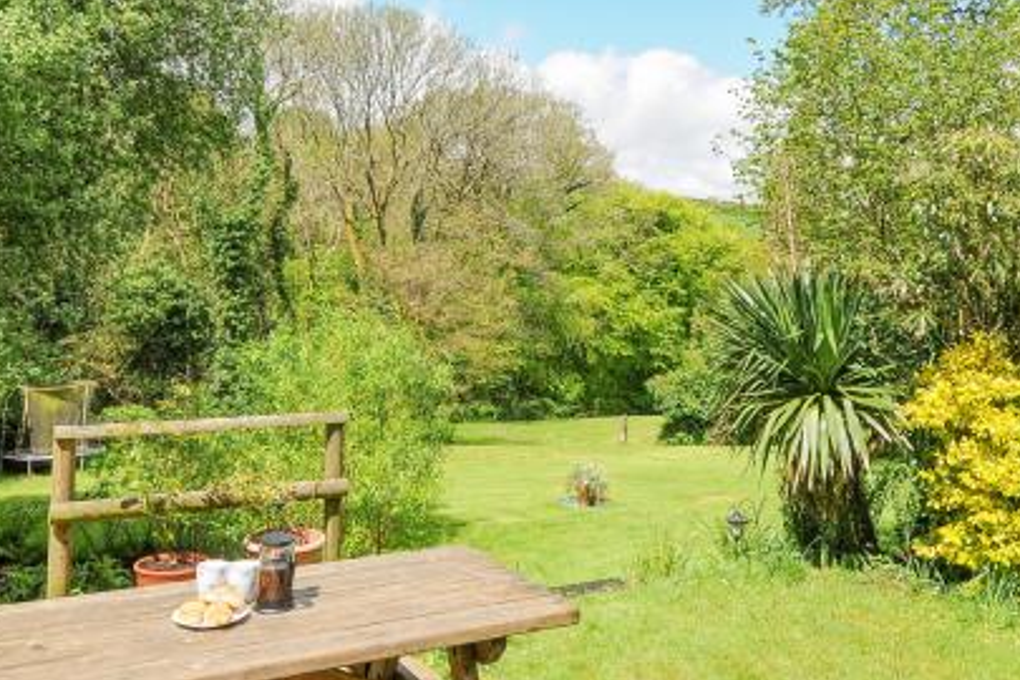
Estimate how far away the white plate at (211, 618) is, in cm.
301.5
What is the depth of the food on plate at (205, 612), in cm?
301.8
